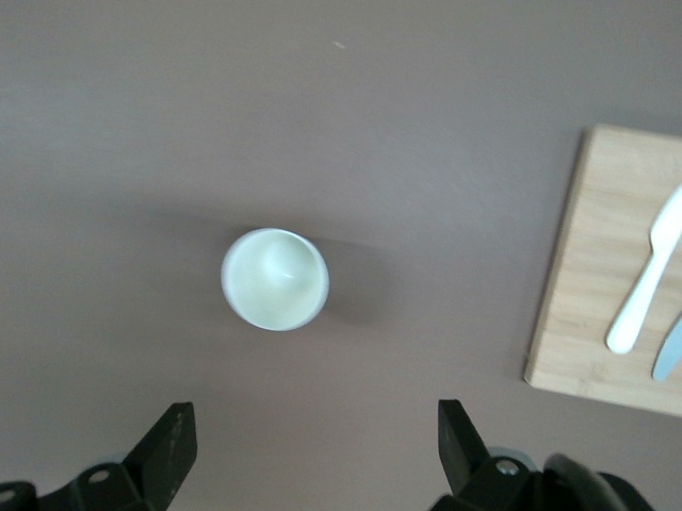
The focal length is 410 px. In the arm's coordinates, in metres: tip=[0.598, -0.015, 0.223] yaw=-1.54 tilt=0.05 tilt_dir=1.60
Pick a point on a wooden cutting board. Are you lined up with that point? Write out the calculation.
Wooden cutting board: pixel (607, 267)
Going straight down, the gripper lands at: (342, 293)
Error right in the picture ~ 0.233 m
Error up in the picture ~ 0.026 m
Picture right, in the arm's axes = (cos(yaw), sin(yaw)) = (cos(-1.54), sin(-1.54)) = (0.031, -1.000)
Picture up, in the arm's axes = (-sin(yaw), cos(yaw)) = (1.000, 0.031)
Move = error right * picture right + error up * picture up = 0.233 * (0.031, -1.000) + 0.026 * (1.000, 0.031) = (0.033, -0.232) m
Target = tip + move = (0.598, -0.015) + (0.033, -0.232) = (0.631, -0.247) m
Distance to move = sqrt(0.033**2 + (-0.232)**2) = 0.234 m
Lined up (within 0.02 m)? 0.234 >= 0.02, so no
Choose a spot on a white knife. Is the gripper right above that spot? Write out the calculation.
White knife: pixel (642, 291)
Going straight down, the gripper lands at: (342, 293)
Error right in the picture ~ 0.262 m
Error up in the picture ~ 0.005 m
Picture right, in the arm's axes = (cos(yaw), sin(yaw)) = (cos(-1.54), sin(-1.54)) = (0.031, -1.000)
Picture up, in the arm's axes = (-sin(yaw), cos(yaw)) = (1.000, 0.031)
Move = error right * picture right + error up * picture up = 0.262 * (0.031, -1.000) + 0.005 * (1.000, 0.031) = (0.013, -0.262) m
Target = tip + move = (0.598, -0.015) + (0.013, -0.262) = (0.611, -0.277) m
Distance to move = sqrt(0.013**2 + (-0.262)**2) = 0.262 m
Lined up (within 0.02 m)? 0.262 >= 0.02, so no
